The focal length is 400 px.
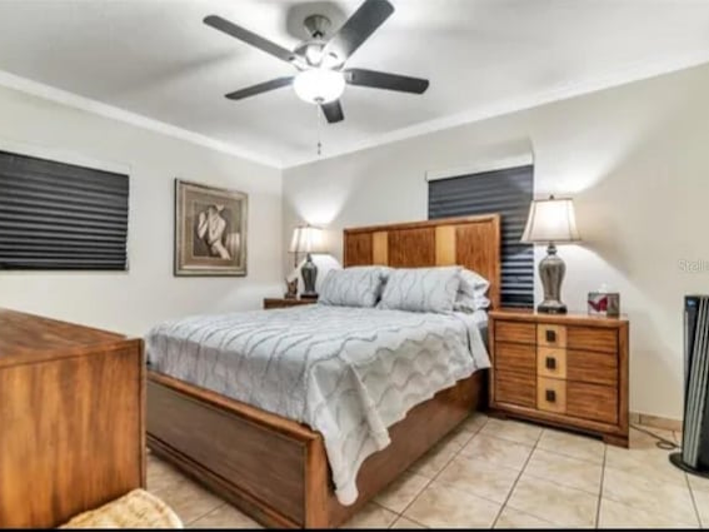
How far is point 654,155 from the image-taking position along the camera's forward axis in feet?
8.88

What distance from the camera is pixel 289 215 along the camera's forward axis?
4.91 m

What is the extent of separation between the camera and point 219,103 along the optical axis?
10.8 ft

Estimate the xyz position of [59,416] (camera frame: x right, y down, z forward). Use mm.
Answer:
(-627, 318, 832)

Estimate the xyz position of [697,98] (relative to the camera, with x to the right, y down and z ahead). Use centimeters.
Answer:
(220, -108, 259)

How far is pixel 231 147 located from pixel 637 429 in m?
4.33

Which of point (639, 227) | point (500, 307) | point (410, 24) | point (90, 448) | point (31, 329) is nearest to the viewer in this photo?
point (90, 448)

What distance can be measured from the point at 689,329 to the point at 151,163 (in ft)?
13.6

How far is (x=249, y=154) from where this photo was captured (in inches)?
180

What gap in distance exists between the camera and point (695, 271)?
2.56m

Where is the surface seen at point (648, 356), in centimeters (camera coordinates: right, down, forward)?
(198, 61, 271)

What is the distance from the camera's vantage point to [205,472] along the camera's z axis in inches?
72.7

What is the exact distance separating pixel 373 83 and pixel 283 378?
5.56ft

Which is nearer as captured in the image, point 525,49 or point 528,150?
point 525,49

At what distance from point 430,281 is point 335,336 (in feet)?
4.40

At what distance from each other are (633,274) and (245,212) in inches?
144

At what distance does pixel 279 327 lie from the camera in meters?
2.11

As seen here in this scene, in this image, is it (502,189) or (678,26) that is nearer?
(678,26)

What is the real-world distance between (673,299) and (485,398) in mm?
1379

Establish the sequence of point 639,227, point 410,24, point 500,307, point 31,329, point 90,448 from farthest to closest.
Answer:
point 500,307 → point 639,227 → point 410,24 → point 31,329 → point 90,448

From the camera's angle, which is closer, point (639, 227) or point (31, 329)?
point (31, 329)

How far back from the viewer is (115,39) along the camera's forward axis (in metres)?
2.38

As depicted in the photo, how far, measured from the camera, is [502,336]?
2793mm
